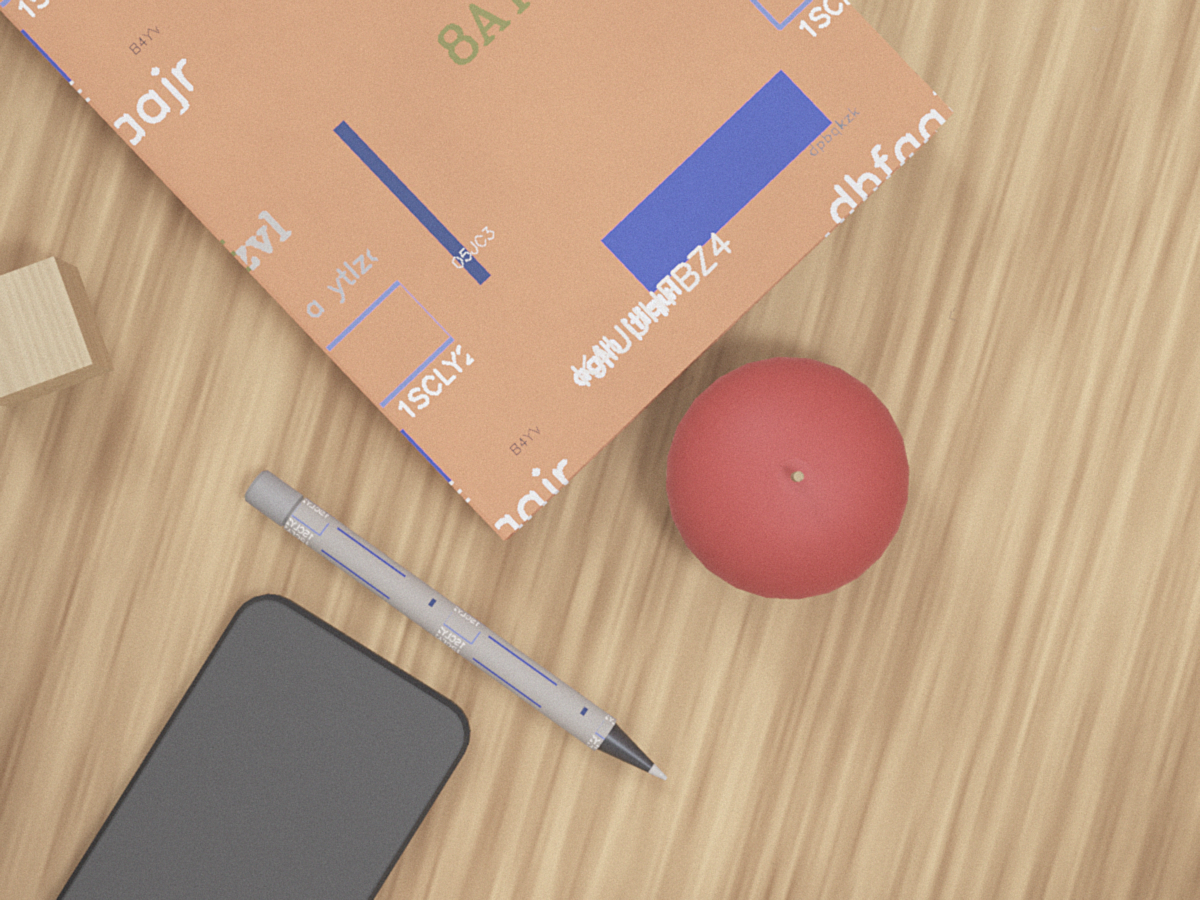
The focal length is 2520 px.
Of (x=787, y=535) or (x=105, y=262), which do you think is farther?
(x=105, y=262)

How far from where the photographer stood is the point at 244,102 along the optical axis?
0.656m

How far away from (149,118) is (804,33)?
0.172 metres

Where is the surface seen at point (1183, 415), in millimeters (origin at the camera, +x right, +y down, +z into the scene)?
(160, -9, 689)

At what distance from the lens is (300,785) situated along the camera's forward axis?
0.678 meters

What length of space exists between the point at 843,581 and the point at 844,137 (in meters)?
0.115

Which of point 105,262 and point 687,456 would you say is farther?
point 105,262

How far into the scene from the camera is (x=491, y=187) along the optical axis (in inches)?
25.81

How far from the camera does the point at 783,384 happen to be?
25.16 inches

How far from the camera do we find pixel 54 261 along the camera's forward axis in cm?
66.0

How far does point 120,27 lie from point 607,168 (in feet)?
0.434

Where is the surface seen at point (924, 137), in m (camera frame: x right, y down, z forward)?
(0.084, -0.081, 0.656)

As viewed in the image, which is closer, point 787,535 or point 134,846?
point 787,535

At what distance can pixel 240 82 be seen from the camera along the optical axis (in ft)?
2.153

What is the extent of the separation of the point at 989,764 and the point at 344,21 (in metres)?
0.264

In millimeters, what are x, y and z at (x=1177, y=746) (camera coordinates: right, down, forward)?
(157, 81, 687)

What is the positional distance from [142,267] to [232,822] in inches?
6.02

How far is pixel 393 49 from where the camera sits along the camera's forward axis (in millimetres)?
656

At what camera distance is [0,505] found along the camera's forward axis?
688 millimetres

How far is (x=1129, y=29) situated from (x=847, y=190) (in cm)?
10.1

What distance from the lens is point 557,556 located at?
0.688 m
